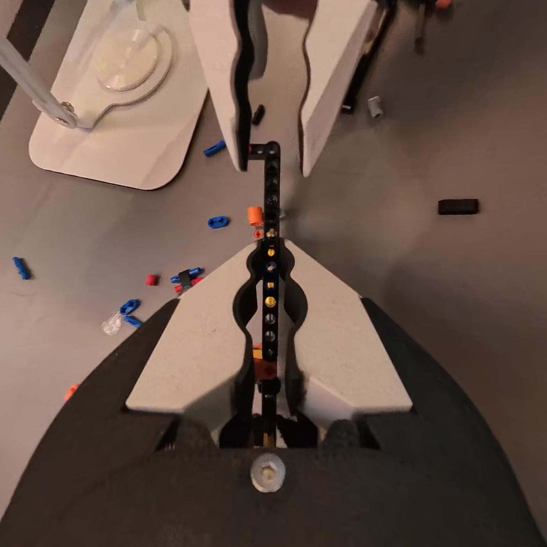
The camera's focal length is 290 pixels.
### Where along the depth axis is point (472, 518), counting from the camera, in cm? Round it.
4 cm.

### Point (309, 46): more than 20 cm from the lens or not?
No.

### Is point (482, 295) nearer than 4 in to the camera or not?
No.

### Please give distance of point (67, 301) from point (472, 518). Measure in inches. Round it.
11 in.

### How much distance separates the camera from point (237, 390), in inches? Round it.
3 in.

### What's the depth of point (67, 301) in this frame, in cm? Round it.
24 cm.

